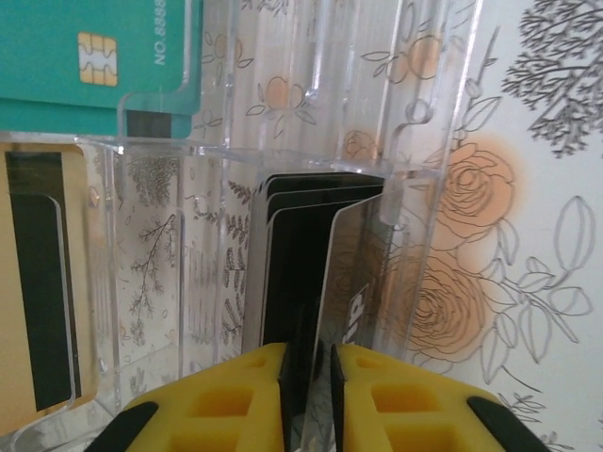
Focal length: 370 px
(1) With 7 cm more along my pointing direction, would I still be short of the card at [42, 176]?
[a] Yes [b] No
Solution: b
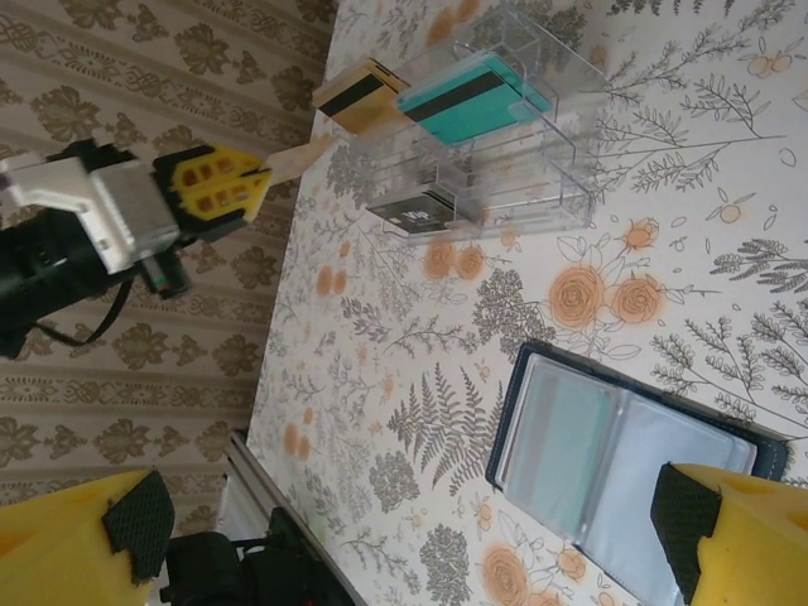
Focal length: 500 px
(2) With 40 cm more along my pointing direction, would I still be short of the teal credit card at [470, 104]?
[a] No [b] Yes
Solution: a
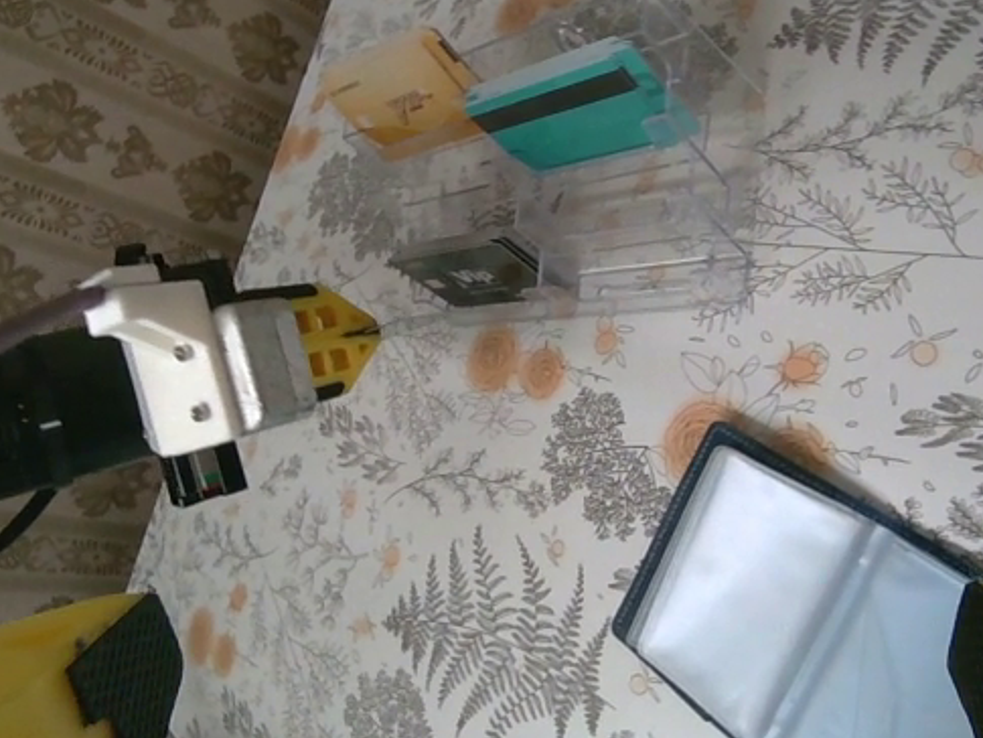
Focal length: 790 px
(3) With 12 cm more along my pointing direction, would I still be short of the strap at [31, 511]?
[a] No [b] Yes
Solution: b
